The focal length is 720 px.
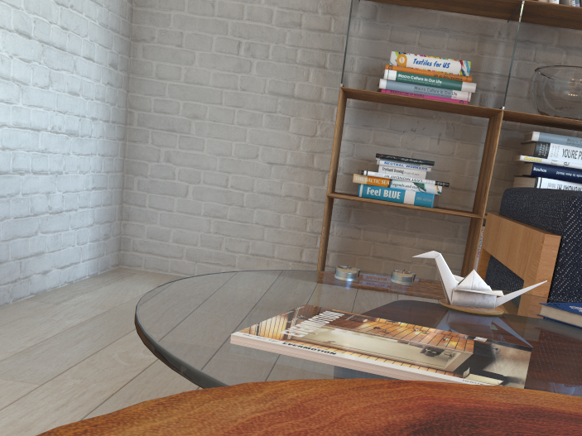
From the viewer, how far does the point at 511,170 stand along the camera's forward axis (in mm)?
3406

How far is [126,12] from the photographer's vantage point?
11.5 ft

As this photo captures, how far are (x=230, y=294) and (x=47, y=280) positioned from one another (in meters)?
2.01

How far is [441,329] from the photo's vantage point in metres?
1.02

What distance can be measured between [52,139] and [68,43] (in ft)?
1.20

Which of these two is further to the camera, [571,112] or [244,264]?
[244,264]

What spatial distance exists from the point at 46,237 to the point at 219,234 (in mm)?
939

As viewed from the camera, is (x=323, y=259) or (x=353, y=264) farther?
(x=353, y=264)

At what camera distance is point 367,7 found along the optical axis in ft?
11.4

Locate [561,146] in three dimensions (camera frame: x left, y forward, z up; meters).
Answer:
(-1.12, 3.05, 0.29)

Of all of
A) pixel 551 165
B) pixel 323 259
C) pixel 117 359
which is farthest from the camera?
pixel 323 259

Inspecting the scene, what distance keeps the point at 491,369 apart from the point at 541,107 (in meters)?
2.57

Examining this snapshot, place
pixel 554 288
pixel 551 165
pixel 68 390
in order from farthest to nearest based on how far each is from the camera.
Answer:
1. pixel 551 165
2. pixel 68 390
3. pixel 554 288

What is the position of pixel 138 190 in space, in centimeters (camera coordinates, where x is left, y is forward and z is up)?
(73, 365, 12)

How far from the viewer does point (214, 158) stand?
359 centimetres

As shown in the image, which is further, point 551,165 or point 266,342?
point 551,165

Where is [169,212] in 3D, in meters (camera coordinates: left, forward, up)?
(0.59, 3.63, 0.02)

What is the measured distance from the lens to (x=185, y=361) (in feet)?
2.31

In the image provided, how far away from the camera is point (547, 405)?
1.88ft

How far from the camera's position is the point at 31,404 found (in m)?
1.65

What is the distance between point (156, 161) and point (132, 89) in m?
0.33

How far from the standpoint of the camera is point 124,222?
144 inches

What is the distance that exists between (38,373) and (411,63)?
6.45 ft
